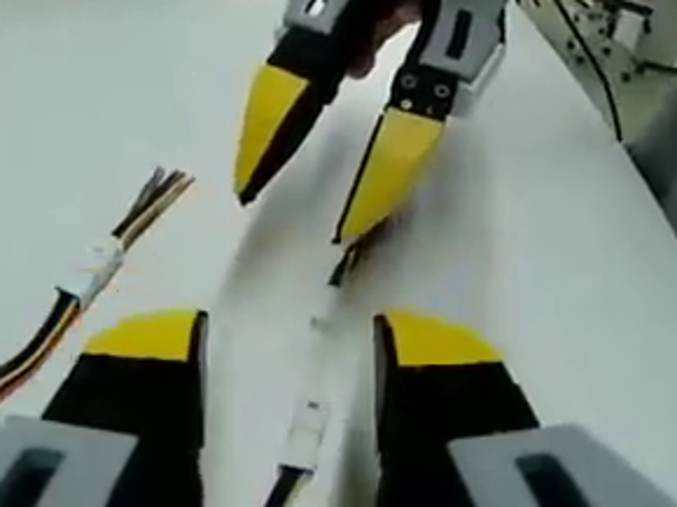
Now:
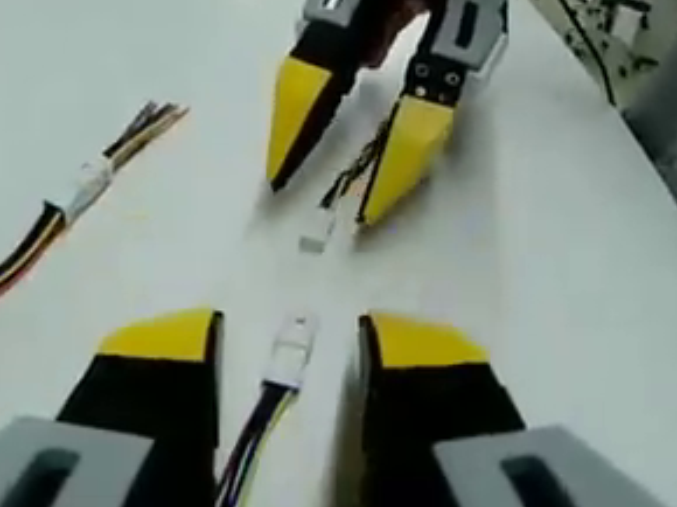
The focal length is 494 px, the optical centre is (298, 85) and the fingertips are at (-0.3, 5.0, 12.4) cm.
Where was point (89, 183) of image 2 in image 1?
[102, 268]
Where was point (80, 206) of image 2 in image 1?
[94, 291]
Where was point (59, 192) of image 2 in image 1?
[73, 279]
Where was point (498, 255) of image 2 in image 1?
[494, 287]
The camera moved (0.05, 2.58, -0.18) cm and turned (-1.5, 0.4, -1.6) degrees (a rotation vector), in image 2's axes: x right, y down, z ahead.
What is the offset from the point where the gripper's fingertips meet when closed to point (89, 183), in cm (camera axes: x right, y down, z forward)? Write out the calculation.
Same point in image 1: (102, 268)
Lens distortion: too large to triangulate
Depth by eye: about 17.2 cm
Right of the camera: about -7.9 cm
Down from the camera: about 3.7 cm
Offset = (right, down, depth) - fingertips = (-7.9, 3.7, 17.2) - (-0.3, 5.0, 12.4) = (-7.6, -1.3, 4.8) cm
Between the fingers? no
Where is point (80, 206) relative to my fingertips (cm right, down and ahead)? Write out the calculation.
Same point in image 1: (94, 291)
Lens distortion: too large to triangulate
Depth by eye: about 16.8 cm
Right of the camera: about -8.1 cm
Down from the camera: about 4.5 cm
Offset = (right, down, depth) - fingertips = (-8.1, 4.5, 16.8) - (-0.3, 5.0, 12.4) = (-7.8, -0.5, 4.4) cm
Between the fingers? no
